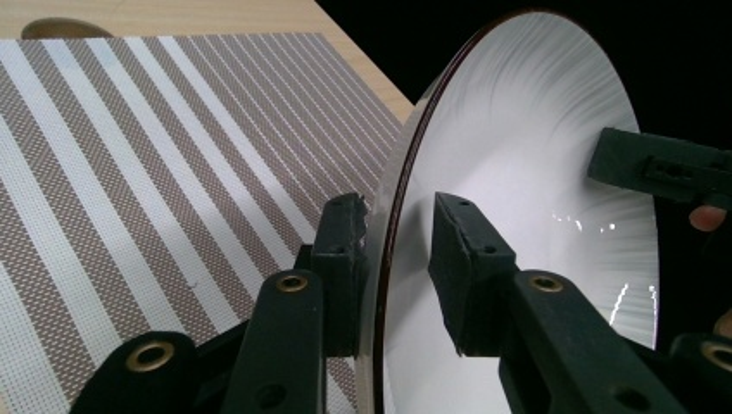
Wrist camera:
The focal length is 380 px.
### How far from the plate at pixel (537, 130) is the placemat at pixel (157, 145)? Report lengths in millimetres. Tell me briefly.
Looks like 203 millimetres.

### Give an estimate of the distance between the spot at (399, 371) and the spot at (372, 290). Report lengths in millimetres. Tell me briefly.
approx 29 millimetres

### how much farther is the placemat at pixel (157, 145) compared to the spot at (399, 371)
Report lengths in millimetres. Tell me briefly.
126 millimetres more distance.

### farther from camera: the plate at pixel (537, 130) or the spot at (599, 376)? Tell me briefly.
The more distant is the plate at pixel (537, 130).

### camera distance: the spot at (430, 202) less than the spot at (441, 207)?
no

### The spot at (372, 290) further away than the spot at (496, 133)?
no

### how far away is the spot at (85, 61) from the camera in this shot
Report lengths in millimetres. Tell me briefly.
The spot at (85, 61) sits about 229 millimetres away.

